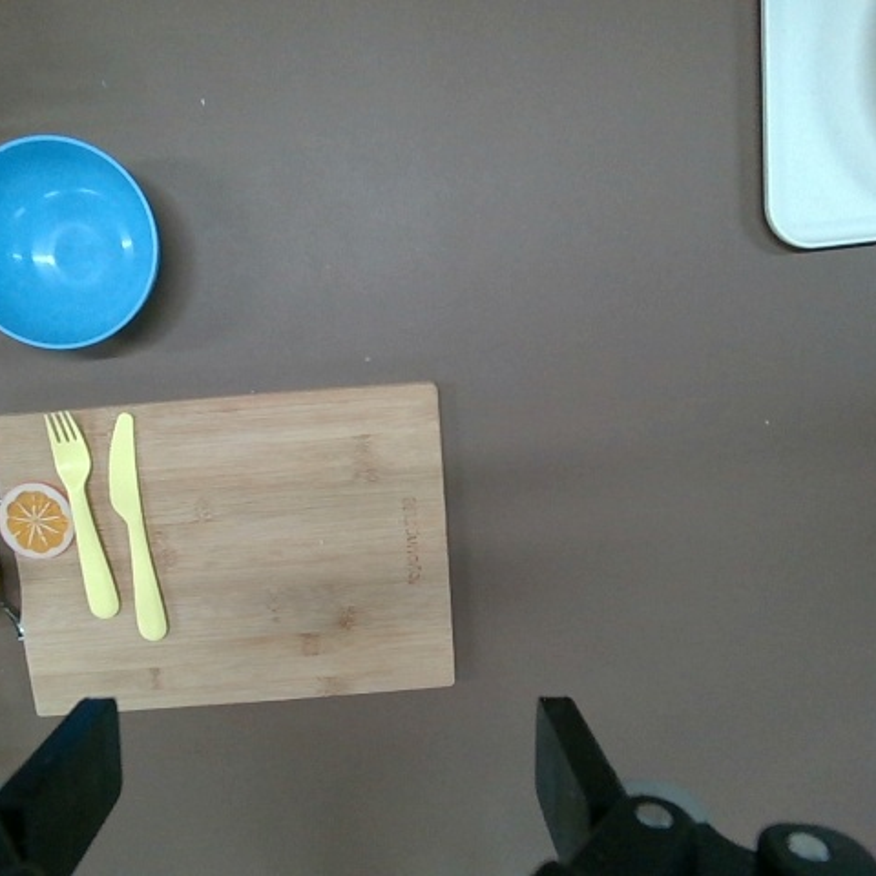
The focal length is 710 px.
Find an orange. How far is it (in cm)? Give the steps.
Pixel: (33, 515)
Edge pixels: (35, 484), (35, 557)
Size in the image = 557 - 484 = 73 px
Physical size ≈ 5.6 cm
Depth = focal length · physical size / size in the image = 710 · 5.6 / 73 = 54.5 cm
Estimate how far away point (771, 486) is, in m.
0.543
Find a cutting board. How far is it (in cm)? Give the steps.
Pixel: (292, 502)
Edge pixels: (19, 563), (445, 535)
Size in the image = √((445 - 19)² + (563 - 535)²) = 427 px
Physical size ≈ 32.2 cm
Depth = focal length · physical size / size in the image = 710 · 32.2 / 427 = 53.5 cm
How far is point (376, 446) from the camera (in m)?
0.520
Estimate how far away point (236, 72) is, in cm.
49.1
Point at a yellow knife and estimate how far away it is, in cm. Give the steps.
Pixel: (123, 455)
Edge pixels: (115, 423), (152, 639)
Size in the image = √((152 - 115)² + (639 - 423)²) = 219 px
Physical size ≈ 16.7 cm
Depth = focal length · physical size / size in the image = 710 · 16.7 / 219 = 54.1 cm
